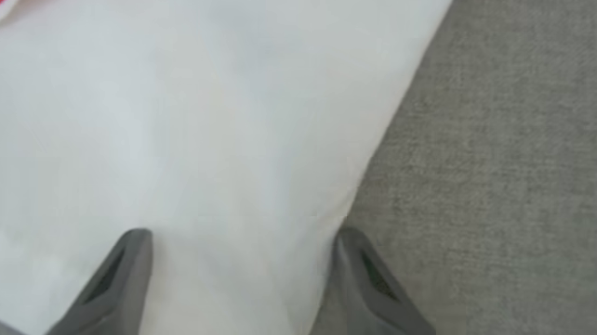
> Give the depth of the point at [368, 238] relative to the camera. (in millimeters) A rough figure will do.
99
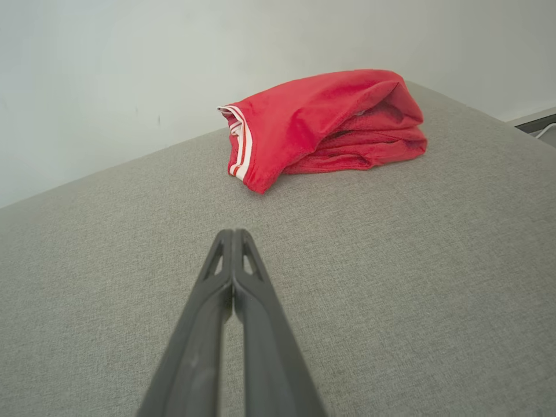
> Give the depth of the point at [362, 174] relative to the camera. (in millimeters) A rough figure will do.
285
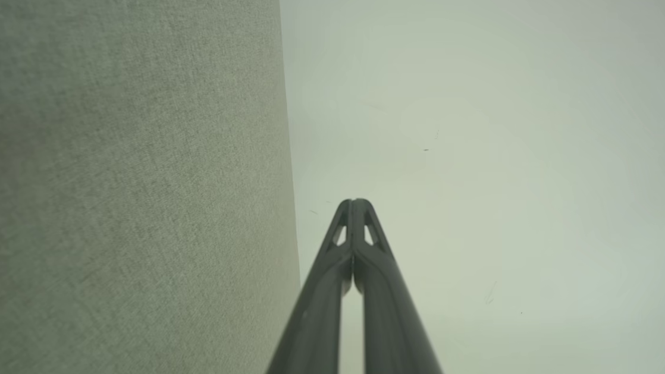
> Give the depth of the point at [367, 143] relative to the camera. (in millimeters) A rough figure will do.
588
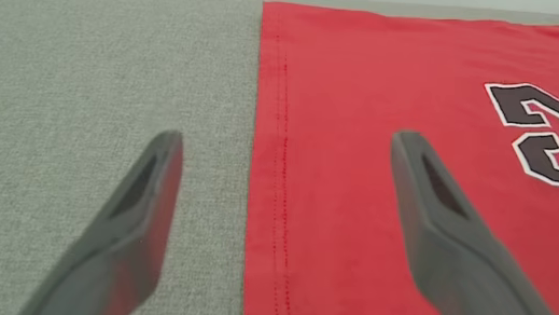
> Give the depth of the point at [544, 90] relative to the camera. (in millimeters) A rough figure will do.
322
